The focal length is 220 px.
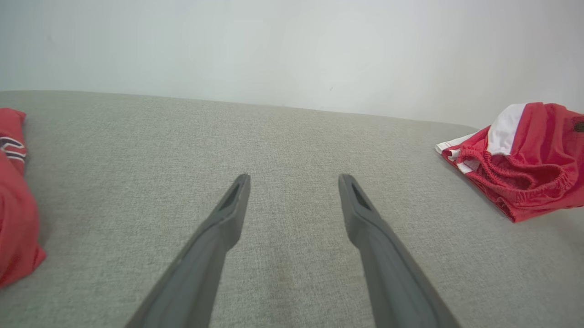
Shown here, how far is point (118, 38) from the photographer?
39.8 centimetres

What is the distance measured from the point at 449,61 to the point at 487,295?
0.632 meters

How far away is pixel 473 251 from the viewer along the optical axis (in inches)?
7.81

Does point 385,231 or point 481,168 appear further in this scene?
point 481,168

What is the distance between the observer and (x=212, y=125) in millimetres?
273

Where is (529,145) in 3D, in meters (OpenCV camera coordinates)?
(0.307, -0.015, 0.270)

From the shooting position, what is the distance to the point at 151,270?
13.1 cm

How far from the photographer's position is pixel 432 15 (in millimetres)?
509

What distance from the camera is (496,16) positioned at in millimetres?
549

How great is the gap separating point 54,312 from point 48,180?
0.355 ft

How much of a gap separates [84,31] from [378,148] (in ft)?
1.776

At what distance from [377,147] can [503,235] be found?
0.167m

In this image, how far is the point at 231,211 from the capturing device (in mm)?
77

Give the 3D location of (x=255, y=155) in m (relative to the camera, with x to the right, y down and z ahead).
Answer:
(-0.037, -0.002, 0.237)

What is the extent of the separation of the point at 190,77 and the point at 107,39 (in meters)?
0.154

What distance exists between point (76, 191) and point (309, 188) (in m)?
0.186

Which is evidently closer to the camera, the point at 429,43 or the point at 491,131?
the point at 491,131

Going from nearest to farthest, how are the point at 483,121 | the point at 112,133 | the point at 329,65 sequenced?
1. the point at 112,133
2. the point at 329,65
3. the point at 483,121

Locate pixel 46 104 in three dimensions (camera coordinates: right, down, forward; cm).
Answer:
(-29.7, -6.5, 25.6)

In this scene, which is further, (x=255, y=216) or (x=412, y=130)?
(x=412, y=130)

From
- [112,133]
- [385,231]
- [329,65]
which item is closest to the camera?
[385,231]

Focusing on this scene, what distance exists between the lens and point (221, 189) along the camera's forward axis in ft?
0.622

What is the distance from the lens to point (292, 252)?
0.159 metres
